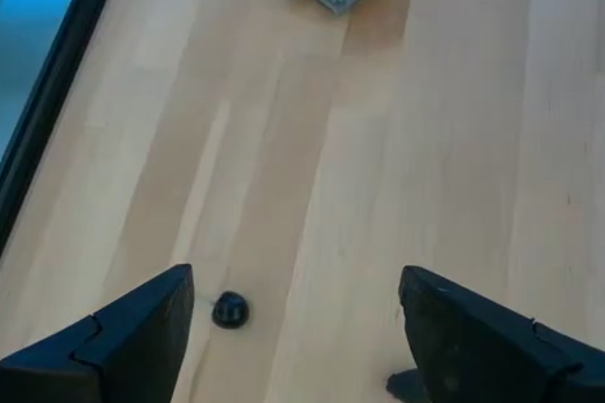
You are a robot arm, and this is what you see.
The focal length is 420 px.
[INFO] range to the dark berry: 288 millimetres.
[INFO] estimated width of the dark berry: 25 millimetres.
